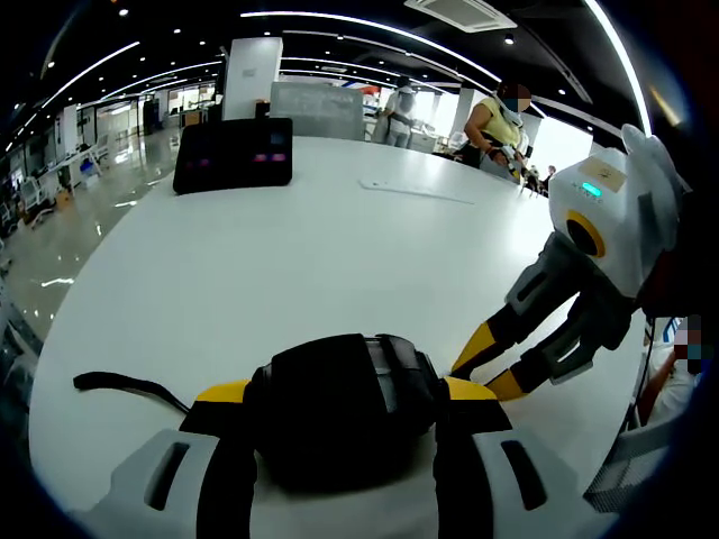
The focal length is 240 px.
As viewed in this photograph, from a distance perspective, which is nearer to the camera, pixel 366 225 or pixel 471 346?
pixel 471 346

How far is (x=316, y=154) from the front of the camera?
638mm

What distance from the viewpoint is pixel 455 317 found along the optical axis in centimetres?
23.0

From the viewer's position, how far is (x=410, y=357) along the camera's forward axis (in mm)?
86

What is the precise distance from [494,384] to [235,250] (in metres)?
0.280

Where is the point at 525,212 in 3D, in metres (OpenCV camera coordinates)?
(0.622, -0.223, 0.673)

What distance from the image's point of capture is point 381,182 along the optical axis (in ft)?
1.687

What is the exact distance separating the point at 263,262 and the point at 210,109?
567.6 cm

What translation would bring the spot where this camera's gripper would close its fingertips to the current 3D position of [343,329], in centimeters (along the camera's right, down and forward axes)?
(-1.2, -1.2, 8.2)

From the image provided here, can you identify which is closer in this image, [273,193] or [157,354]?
[157,354]

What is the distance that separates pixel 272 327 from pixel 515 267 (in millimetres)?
379

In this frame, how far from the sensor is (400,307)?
22.9 cm

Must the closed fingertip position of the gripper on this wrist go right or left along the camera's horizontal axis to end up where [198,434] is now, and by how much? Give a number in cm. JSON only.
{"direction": "left", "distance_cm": 5.6}

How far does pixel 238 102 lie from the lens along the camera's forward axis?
3.470 meters

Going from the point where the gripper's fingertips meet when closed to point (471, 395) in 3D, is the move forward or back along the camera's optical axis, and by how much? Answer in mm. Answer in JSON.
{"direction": "back", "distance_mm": 31}

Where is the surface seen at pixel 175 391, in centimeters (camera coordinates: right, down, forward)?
(-12.6, 8.3, 11.8)

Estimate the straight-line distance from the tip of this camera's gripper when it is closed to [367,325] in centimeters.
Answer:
9.2

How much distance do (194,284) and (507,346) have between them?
27.7 cm

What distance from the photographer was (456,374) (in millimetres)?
164

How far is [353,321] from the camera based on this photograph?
20.6 cm

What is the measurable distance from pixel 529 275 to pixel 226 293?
0.255 meters

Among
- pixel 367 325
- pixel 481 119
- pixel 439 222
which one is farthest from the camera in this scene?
pixel 481 119

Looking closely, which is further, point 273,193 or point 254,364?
point 273,193

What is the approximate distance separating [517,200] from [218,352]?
3.611ft

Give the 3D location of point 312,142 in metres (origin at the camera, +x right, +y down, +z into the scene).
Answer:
(-0.153, -0.503, 0.794)

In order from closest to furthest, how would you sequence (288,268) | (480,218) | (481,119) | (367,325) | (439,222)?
(367,325) → (288,268) → (439,222) → (480,218) → (481,119)

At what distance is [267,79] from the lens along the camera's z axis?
3.373 metres
